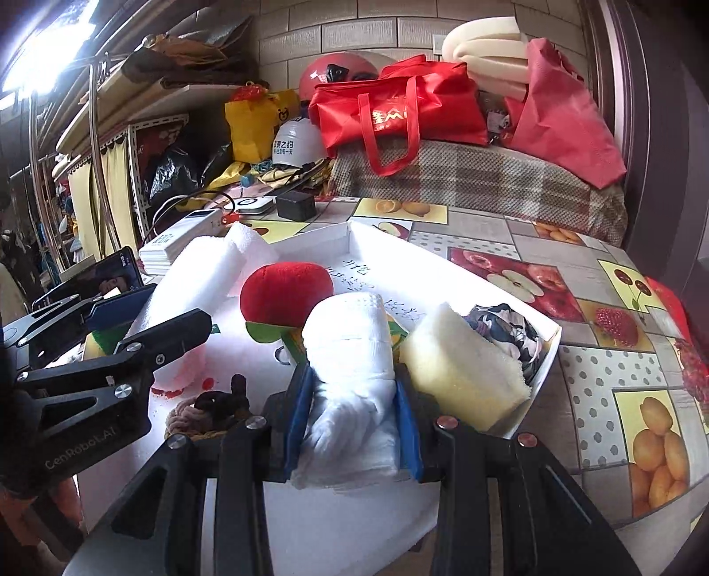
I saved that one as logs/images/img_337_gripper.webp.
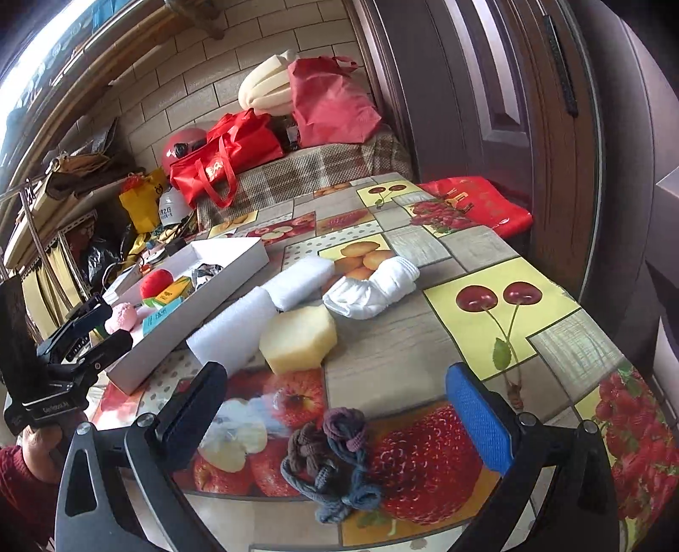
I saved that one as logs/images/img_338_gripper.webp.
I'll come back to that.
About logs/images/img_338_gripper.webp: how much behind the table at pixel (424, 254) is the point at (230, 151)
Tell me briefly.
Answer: It's 0.397 m deeper.
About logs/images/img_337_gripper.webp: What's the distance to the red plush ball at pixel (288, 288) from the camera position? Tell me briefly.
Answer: About 0.168 m.
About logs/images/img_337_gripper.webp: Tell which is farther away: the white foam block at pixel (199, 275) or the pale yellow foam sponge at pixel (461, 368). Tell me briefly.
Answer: The white foam block lies farther out.
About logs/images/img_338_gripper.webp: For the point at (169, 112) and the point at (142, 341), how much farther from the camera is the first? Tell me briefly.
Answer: That's about 0.608 m.
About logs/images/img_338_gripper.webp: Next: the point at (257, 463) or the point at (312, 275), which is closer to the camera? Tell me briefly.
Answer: the point at (257, 463)
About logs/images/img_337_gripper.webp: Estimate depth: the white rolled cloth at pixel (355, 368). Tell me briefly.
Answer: Estimated at 0.106 m.
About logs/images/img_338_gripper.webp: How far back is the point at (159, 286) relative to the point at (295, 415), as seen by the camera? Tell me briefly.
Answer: Roughly 0.182 m farther from the camera.
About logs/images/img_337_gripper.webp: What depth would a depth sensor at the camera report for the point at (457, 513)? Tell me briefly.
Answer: 0.043 m, roughly.
